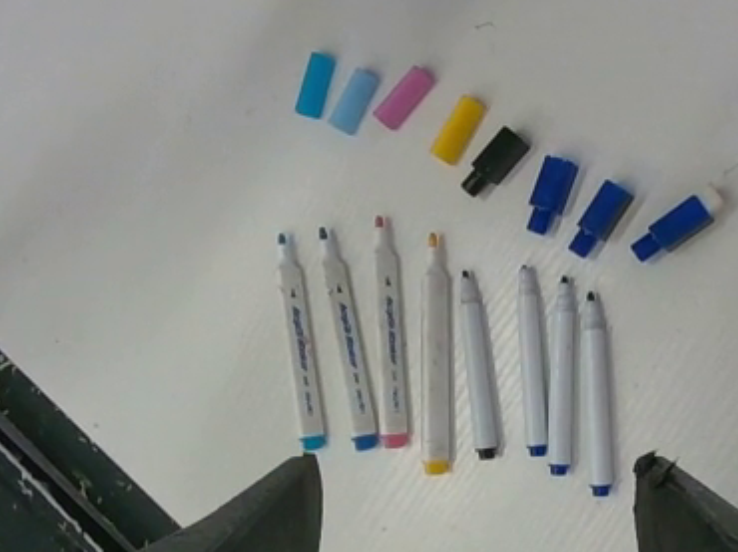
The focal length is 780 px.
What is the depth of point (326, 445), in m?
0.392
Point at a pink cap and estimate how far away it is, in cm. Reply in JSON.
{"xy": [409, 92], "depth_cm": 36.5}
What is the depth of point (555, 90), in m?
0.344
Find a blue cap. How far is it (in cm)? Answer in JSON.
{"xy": [320, 68], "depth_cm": 38.5}
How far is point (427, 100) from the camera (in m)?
0.368
